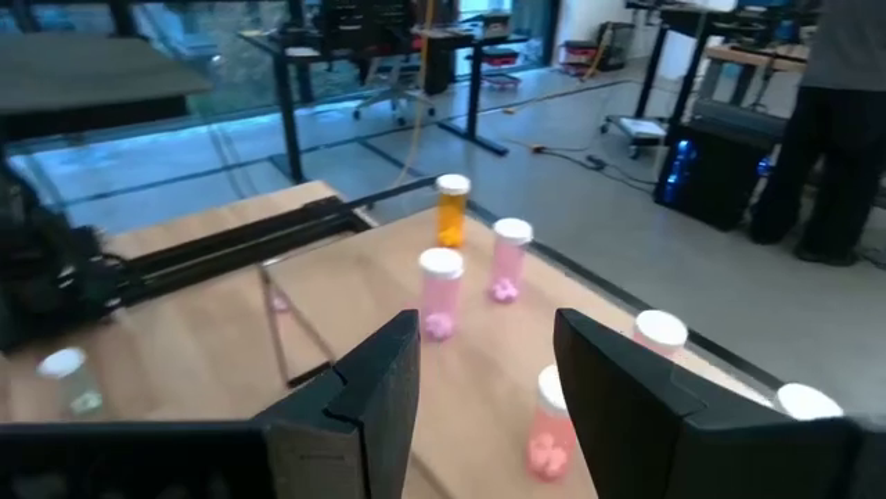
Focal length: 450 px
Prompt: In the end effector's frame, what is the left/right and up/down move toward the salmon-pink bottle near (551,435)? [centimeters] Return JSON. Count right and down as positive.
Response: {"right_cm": 3.7, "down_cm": 10.2}

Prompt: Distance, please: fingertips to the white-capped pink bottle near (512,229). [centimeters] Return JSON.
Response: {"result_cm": 21.3}

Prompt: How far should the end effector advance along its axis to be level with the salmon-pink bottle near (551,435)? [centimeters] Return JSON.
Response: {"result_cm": 7.2}

